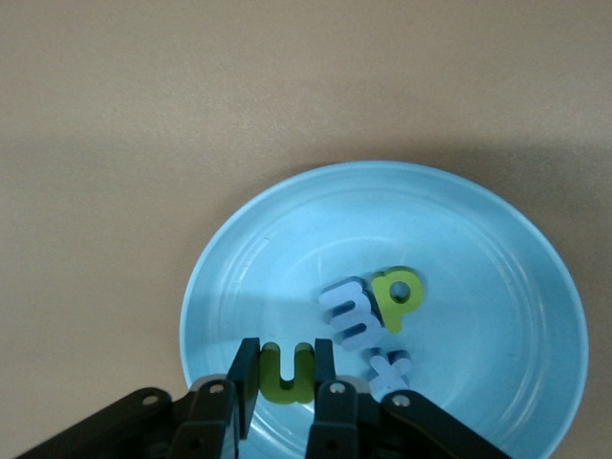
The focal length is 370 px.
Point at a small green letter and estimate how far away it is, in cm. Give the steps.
Location: (392, 306)
Endpoints: (379, 306), (423, 291)
Size in the image = √((423 − 379)² + (306 − 291)²) = 46 px
Actual size ≈ 2.4 cm
Depth = focal length × actual size ÷ size in the image = 370 × 2.4 ÷ 46 = 19.3 cm
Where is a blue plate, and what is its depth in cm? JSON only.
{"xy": [495, 341], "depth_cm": 19.1}
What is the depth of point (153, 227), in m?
0.21
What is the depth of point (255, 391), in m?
0.15
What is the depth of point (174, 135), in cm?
20.0
